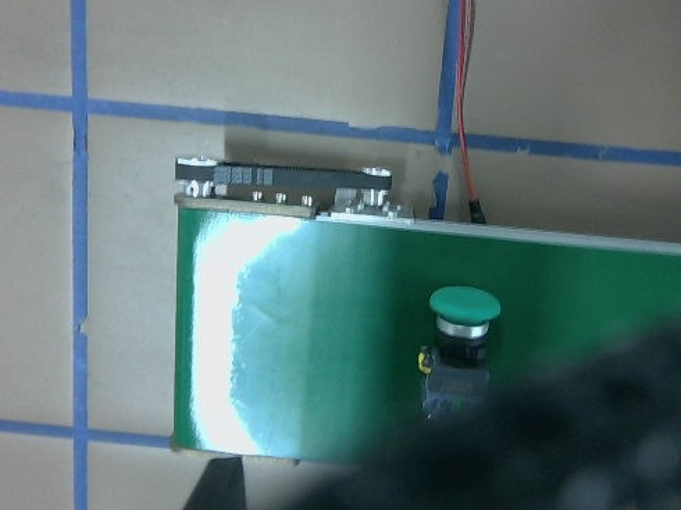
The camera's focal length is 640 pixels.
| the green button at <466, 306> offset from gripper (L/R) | right: 3.1 cm |
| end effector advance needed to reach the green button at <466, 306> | 19.5 cm |
